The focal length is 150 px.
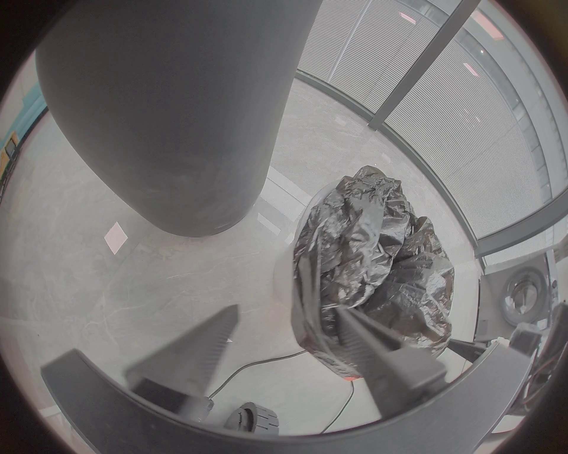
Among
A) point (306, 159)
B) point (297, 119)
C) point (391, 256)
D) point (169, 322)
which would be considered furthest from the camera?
point (297, 119)

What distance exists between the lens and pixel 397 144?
788 millimetres

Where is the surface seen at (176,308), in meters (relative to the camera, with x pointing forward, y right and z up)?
(0.262, -0.232, -0.173)

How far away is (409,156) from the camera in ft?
2.561

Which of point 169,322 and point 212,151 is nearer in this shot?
point 212,151

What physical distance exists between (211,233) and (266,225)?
0.135m

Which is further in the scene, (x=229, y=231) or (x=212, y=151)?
(x=229, y=231)

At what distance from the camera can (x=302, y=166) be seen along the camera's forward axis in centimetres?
48.6

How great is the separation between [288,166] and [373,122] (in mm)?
762

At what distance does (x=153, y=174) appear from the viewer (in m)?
0.111

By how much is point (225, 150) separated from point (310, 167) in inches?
16.10

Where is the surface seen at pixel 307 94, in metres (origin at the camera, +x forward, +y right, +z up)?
(0.736, 0.143, 0.806)

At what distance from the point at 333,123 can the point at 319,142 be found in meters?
0.239

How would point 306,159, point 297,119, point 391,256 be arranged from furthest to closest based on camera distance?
1. point 297,119
2. point 306,159
3. point 391,256

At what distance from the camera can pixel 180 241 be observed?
313 mm

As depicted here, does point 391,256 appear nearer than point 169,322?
Yes

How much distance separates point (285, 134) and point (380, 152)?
1.737ft

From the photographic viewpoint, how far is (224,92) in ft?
0.277

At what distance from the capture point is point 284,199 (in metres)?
0.422

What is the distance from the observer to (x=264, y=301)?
315 millimetres

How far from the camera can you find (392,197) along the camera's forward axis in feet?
0.467

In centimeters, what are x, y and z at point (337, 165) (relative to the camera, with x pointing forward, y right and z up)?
(53.6, 20.1, 23.7)

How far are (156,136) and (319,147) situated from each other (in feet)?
1.896
